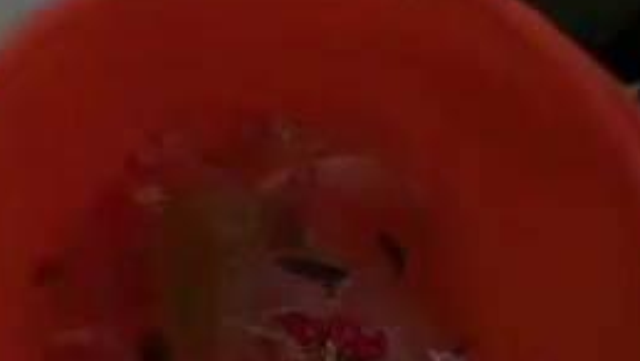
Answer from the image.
For the log: distance between point <505, 97> and point <3, 25>?
A: 0.06 m
B: 0.15 m
C: 0.10 m
B
For the log: distance between point <502, 28> and point <621, 174>?
A: 0.33 m
B: 0.03 m
C: 0.16 m
D: 0.07 m
B
Estimate the camera's range to point <502, 28>.
A: 0.24 m
B: 0.15 m
B
Can you tell me which is farther away, point <3, 25> or point <436, 13>?
A: point <436, 13>
B: point <3, 25>
B
How far from the camera would you say point <505, 97> is?
A: 0.36 m
B: 0.78 m
C: 0.16 m
C
What is the distance between the camera and point <621, 174>?
A: 0.33 m
B: 0.15 m
B
What's the z-distance of point <431, 11> from the camera?
A: 0.16 m
B: 0.08 m
C: 0.04 m
A
What distance is point <475, 11> from the camera at?
A: 0.25 m
B: 0.15 m
B
